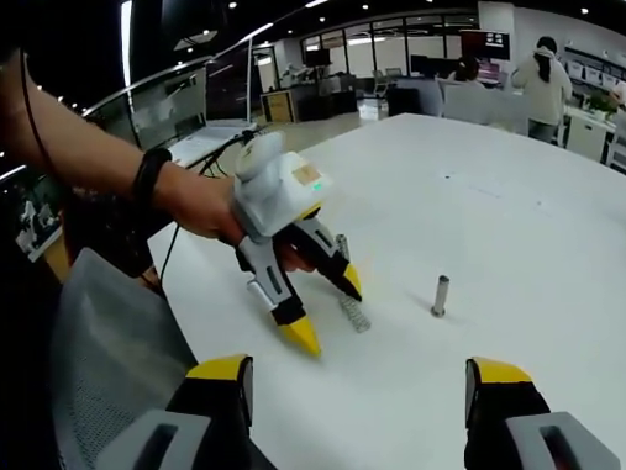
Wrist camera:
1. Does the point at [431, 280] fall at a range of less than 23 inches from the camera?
Yes
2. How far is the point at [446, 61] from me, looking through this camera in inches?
Approx. 154.9 inches
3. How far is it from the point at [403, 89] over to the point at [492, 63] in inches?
Approx. 83.0 inches
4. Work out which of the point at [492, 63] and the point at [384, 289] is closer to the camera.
The point at [384, 289]
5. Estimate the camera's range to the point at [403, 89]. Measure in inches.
Approx. 160.9 inches
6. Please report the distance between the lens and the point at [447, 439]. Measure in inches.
Approx. 6.0 inches
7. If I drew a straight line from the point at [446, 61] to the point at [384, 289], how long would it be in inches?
Approx. 224.6 inches
